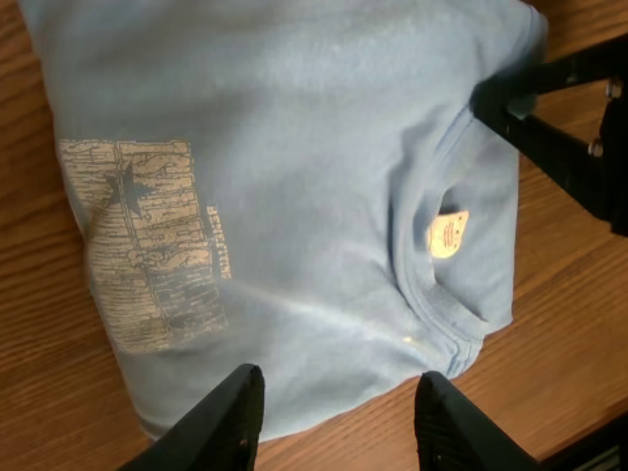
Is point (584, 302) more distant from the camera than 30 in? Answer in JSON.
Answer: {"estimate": false}
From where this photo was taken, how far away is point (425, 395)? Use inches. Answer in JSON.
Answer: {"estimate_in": 3.4}
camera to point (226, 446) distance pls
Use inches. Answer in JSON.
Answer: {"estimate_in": 2.8}
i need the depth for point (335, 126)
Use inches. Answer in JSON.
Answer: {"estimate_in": 6.9}
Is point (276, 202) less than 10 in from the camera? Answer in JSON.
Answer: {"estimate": true}
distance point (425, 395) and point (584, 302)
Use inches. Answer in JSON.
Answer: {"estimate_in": 11.5}
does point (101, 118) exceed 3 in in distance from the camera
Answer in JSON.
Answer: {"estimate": true}
